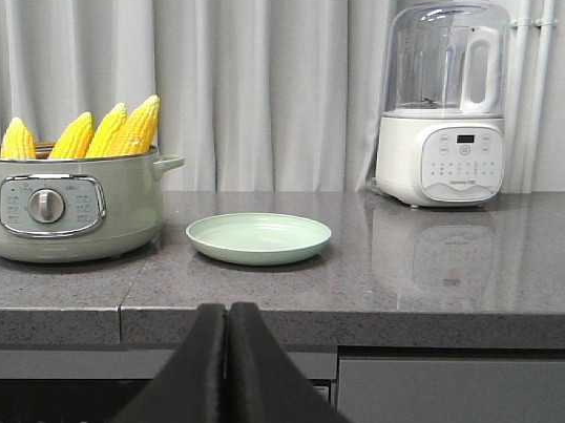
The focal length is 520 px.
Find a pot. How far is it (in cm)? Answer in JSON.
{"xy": [45, 211], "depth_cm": 59.9}
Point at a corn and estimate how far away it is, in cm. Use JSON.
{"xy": [74, 141], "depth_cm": 77.7}
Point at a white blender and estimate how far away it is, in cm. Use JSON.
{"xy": [440, 159], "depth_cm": 92.6}
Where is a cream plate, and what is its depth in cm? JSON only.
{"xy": [255, 238], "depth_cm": 75.7}
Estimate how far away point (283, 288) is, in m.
0.591
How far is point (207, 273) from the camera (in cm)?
63.8
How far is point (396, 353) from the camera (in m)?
0.559
